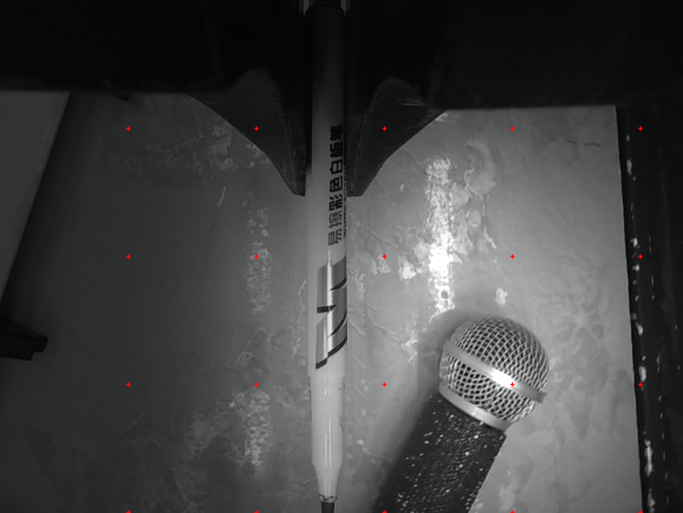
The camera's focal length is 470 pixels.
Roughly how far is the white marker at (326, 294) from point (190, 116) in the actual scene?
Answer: 19.3 centimetres.
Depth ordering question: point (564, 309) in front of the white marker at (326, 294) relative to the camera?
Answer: No.
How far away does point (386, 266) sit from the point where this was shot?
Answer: 26.1 centimetres.
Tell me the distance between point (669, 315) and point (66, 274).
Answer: 33.5 centimetres.
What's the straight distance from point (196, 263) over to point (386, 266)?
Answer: 10.6 centimetres.
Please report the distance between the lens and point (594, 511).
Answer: 26.0 centimetres.
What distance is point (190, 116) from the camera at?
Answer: 26.0 centimetres.
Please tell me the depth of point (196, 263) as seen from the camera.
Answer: 25.8 centimetres.
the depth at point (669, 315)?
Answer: 26.1 centimetres.
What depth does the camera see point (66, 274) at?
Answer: 25.5 centimetres.
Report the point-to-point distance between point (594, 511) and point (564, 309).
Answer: 10.9 centimetres.
